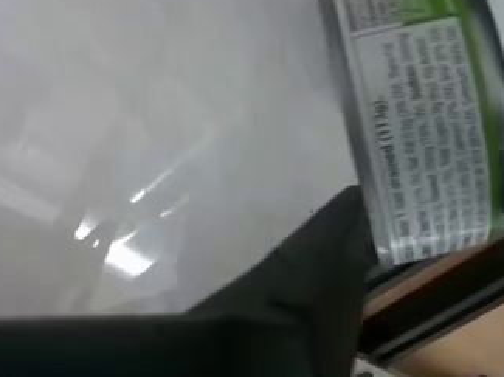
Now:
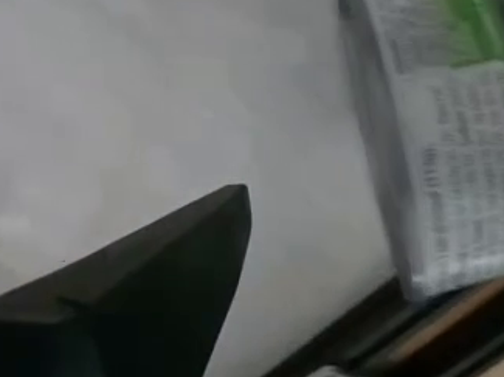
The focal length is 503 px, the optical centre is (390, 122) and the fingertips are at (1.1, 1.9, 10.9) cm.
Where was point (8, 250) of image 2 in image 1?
[14, 184]
